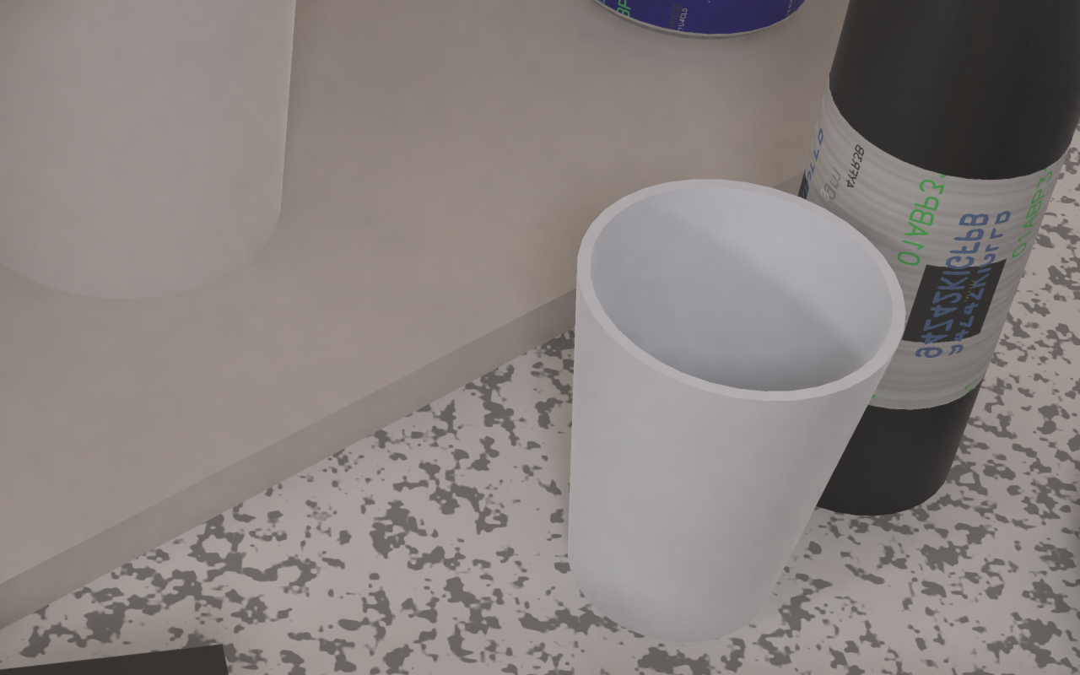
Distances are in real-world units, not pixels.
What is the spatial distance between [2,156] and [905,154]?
0.229m

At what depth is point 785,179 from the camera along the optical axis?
2.221 feet

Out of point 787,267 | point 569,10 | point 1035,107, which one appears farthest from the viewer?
point 569,10

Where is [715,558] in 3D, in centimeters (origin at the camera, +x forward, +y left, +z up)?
(53.2, -4.2, -5.2)

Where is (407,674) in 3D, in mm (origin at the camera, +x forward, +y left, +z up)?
(540, 32, -81)

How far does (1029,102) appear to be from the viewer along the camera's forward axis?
0.509 meters

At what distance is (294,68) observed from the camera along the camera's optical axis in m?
0.685

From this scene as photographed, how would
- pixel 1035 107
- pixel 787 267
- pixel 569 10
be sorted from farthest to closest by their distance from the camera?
pixel 569 10 > pixel 787 267 > pixel 1035 107

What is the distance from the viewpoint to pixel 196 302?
0.602 m

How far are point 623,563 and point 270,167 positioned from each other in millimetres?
150

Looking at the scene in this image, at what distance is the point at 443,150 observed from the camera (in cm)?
66.5

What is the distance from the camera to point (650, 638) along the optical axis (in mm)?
558

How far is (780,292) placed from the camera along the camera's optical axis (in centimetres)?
55.3

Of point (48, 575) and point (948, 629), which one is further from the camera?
point (948, 629)

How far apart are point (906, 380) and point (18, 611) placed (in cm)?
22.5

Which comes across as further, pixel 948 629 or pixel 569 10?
pixel 569 10

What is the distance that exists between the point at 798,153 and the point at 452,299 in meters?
0.133

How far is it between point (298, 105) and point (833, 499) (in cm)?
20.1

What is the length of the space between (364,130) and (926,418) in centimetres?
19.4

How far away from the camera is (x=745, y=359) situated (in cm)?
56.7

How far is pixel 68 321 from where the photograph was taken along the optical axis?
1.936 feet

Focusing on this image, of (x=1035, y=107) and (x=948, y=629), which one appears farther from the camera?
(x=948, y=629)

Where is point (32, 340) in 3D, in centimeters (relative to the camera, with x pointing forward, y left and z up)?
(58.3, 13.1, -0.1)
